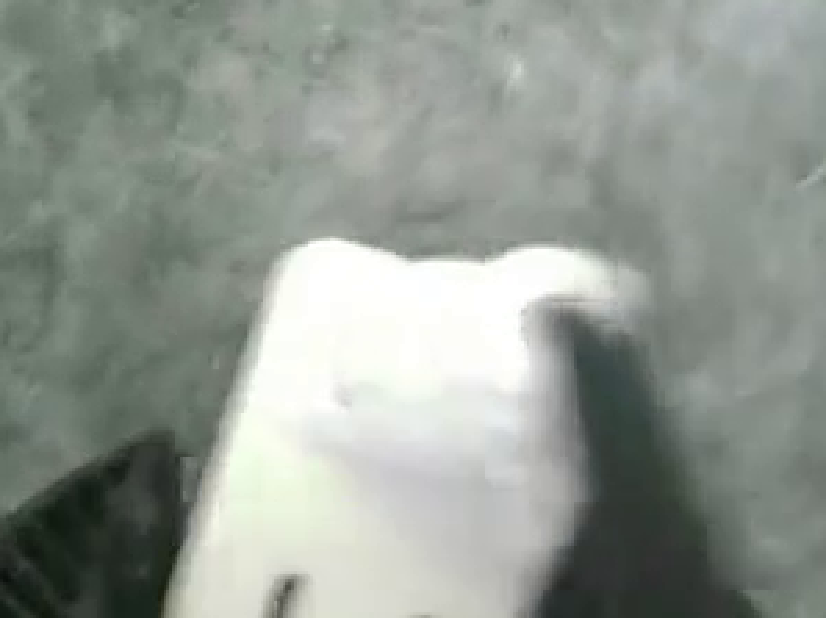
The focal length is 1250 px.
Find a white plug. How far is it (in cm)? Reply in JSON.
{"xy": [383, 522], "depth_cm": 11.1}
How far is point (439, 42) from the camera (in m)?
0.119
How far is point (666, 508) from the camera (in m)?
0.102
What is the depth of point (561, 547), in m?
0.109
